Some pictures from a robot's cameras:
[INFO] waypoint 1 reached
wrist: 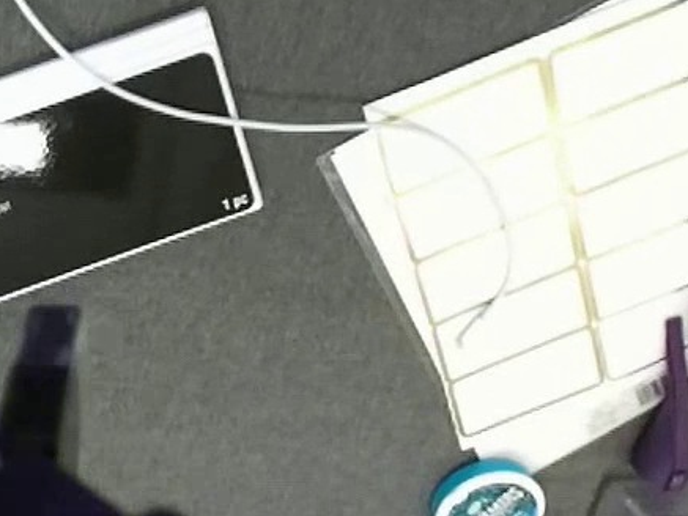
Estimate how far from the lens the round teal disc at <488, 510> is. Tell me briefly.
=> Somewhere near 32.5 in.
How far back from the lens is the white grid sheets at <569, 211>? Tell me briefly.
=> It's roughly 28.8 in from the lens.
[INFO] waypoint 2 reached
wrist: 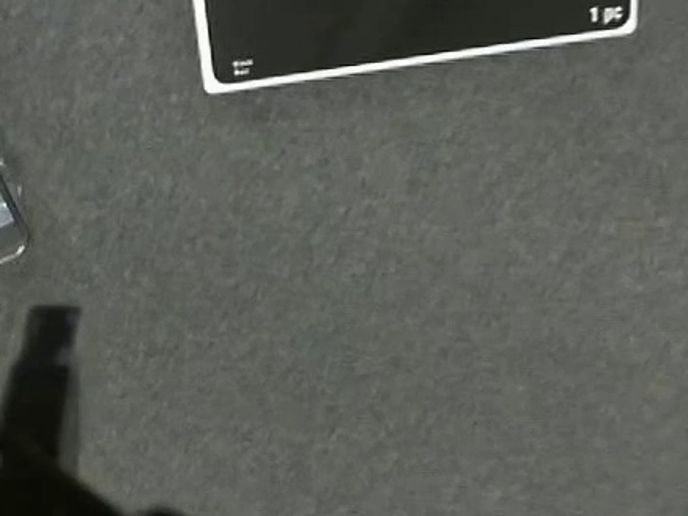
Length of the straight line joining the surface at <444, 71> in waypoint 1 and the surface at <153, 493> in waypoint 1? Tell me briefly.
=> Close to 12.8 in.
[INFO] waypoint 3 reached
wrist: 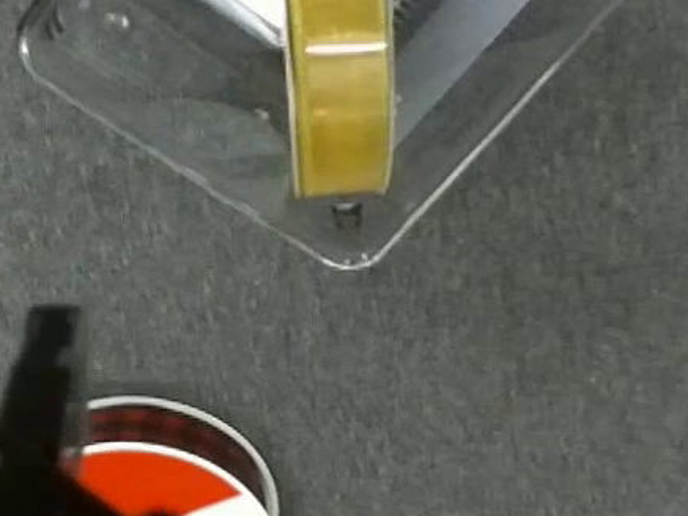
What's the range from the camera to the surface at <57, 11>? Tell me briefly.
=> Roughly 12.7 in from the viewpoint.
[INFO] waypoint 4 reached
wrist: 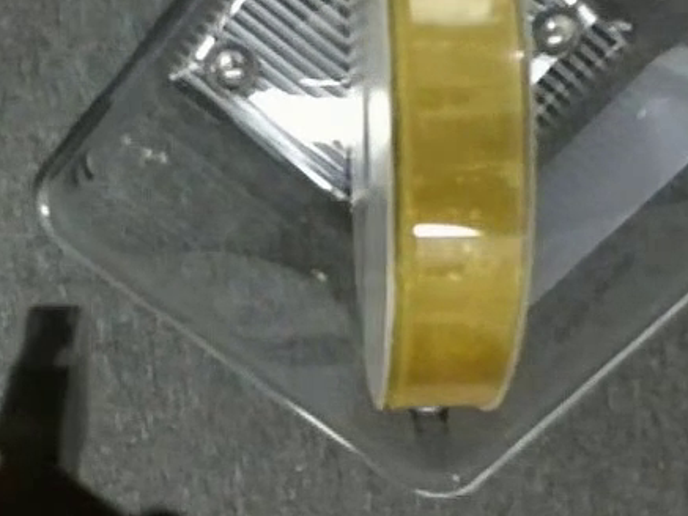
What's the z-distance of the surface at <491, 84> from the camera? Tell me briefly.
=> It's about 6.3 in away.
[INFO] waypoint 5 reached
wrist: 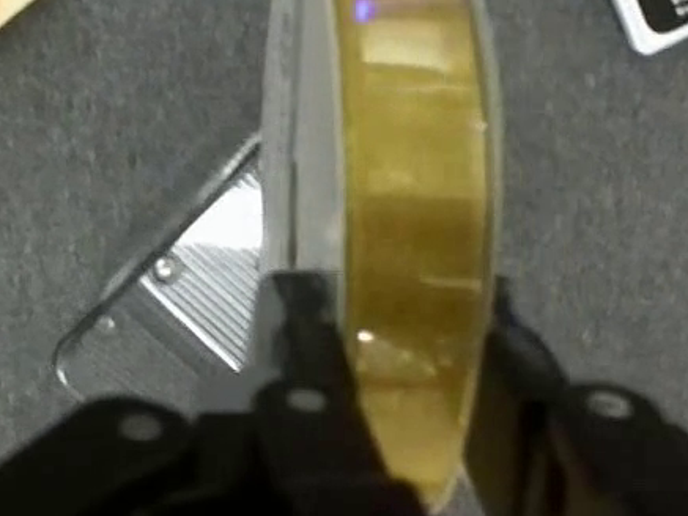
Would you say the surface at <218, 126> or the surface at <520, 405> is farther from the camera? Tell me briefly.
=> I think the surface at <218, 126>.
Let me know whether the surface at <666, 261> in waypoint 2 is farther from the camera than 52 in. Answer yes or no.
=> no
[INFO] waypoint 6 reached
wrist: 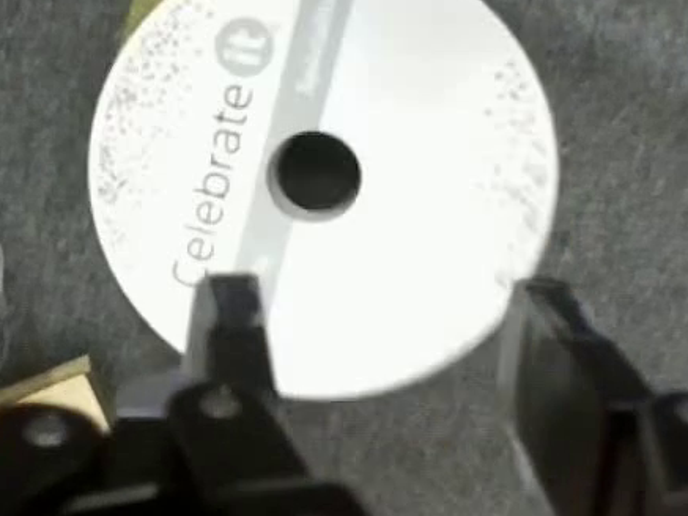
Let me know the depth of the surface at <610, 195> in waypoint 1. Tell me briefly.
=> Approximately 28.9 in.
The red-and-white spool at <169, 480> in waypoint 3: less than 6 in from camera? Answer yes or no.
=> no
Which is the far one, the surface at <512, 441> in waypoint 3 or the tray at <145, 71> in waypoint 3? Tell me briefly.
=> I'd go with the surface at <512, 441> in waypoint 3.
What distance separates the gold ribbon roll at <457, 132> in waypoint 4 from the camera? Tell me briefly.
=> I'd say 6.3 in.
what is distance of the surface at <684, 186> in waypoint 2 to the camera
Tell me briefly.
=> Around 23.0 in.
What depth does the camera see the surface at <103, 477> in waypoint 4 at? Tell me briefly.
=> Looks like 12.5 in.
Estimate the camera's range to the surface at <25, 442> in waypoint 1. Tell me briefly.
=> Close to 4.7 in.
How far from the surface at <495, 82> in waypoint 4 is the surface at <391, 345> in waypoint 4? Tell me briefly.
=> About 1.7 in, straight-line.
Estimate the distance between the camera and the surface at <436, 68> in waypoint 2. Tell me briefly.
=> Around 21.0 in.
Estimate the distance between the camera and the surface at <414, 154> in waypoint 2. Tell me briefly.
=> 21.6 in, roughly.
